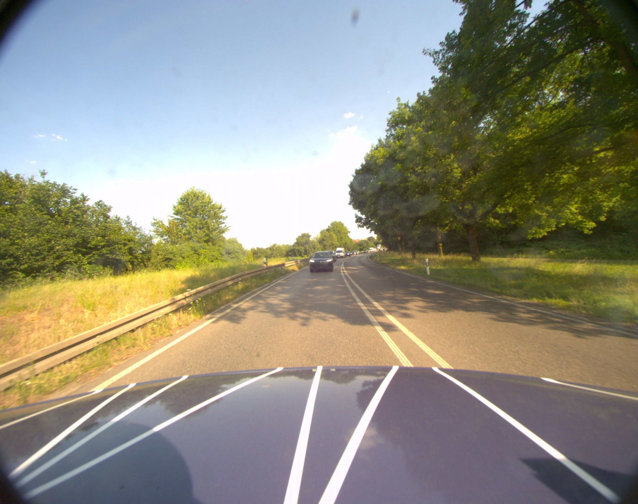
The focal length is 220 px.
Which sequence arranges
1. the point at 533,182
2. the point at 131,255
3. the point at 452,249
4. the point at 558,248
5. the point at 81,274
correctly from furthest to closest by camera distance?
the point at 452,249, the point at 558,248, the point at 131,255, the point at 81,274, the point at 533,182

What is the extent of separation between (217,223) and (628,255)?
3900cm

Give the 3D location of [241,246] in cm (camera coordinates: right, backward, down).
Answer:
(-1068, -3046, -111)

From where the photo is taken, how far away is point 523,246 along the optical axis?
29.4 metres

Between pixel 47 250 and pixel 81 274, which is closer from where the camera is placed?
pixel 47 250

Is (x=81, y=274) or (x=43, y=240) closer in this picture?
(x=43, y=240)

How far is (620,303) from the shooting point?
6.09 m

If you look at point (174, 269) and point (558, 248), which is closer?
point (174, 269)

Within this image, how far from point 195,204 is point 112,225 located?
9.87 m

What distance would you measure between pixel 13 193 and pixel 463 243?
5005 centimetres

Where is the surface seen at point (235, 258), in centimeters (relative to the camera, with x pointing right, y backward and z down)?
(-1021, -2696, 52)

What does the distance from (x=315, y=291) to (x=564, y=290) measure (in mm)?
8648

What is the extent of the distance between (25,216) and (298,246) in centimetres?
5449

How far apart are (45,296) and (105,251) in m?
10.3

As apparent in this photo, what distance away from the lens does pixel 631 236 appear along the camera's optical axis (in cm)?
2268

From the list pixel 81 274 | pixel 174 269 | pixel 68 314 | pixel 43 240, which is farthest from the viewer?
pixel 174 269

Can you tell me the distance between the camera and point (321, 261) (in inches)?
701

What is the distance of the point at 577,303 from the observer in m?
6.13

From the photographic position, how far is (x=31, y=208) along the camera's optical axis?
11215 millimetres

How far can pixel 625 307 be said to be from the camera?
5.57 metres

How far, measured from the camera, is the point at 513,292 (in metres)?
8.29

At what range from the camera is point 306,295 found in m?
8.76

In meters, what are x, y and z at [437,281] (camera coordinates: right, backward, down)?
(6.04, -11.50, 1.40)
